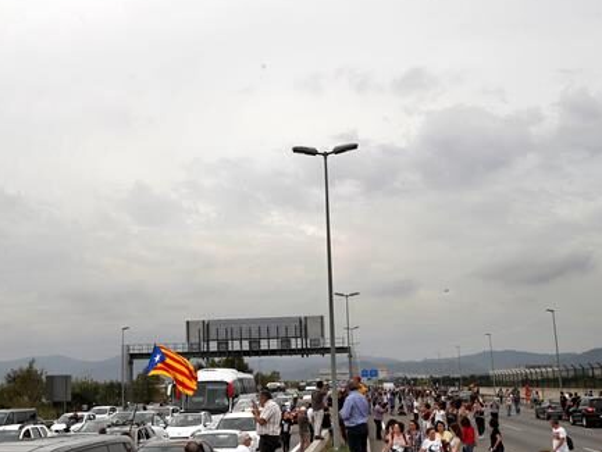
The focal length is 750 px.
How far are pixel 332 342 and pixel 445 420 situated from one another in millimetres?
8998

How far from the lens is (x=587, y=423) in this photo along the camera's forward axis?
3971cm

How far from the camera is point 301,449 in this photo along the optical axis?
27.6 meters

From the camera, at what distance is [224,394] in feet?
121

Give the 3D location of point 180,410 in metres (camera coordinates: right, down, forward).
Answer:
(-5.74, 8.77, 35.12)

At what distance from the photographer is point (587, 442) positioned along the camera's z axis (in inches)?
1196

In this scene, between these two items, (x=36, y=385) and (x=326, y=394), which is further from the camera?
(x=36, y=385)

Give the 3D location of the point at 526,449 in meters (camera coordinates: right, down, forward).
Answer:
(7.97, 7.99, 27.42)

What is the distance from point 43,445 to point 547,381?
3049 inches

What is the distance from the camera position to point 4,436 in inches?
852

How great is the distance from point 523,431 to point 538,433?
1071 mm

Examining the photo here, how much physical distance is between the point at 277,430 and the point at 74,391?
61080 mm

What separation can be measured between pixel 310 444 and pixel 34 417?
38.7 feet

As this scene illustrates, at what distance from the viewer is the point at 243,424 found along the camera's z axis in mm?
24275

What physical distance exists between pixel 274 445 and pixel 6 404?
1542 inches

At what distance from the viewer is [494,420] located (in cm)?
2104

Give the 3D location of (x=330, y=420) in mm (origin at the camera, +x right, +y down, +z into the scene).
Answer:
(1195, 8203, 31722)

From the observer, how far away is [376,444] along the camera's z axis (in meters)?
31.5

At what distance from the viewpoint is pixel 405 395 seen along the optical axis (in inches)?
2561
